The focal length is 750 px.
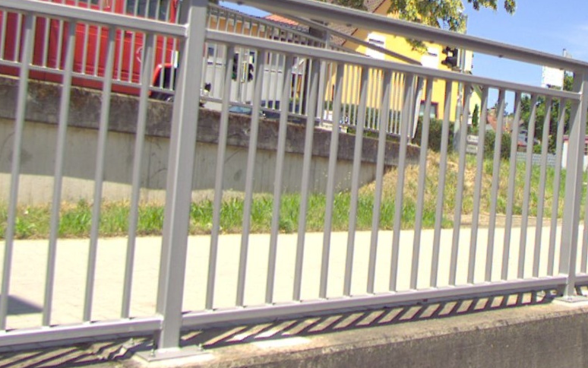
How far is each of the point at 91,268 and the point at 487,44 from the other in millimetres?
2793

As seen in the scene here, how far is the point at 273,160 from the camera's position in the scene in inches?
356

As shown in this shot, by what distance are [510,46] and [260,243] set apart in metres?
3.20

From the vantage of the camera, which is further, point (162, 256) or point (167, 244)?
point (167, 244)

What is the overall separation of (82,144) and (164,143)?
934 millimetres

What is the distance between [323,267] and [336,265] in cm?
17

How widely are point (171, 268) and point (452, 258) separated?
230 cm

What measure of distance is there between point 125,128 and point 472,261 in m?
3.52

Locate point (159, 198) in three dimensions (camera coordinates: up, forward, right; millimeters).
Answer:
(-131, 7730, -1337)

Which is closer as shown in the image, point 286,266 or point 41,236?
point 286,266

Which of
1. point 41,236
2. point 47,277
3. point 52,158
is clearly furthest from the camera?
point 52,158

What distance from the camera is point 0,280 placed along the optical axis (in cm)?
427

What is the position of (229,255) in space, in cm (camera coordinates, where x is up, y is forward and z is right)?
(-50, 560, -47)

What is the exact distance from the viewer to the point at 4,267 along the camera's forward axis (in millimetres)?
4730

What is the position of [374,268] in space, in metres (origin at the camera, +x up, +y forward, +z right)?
(-0.56, 5.20, 0.56)

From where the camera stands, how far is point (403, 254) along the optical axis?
6.06m

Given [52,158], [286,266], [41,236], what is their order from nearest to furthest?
[286,266], [41,236], [52,158]

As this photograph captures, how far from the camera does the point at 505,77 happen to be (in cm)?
367

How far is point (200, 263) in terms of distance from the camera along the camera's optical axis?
5.22 m

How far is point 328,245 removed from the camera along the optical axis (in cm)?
643

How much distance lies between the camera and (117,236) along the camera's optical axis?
629 cm

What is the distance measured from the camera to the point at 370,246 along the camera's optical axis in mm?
6298
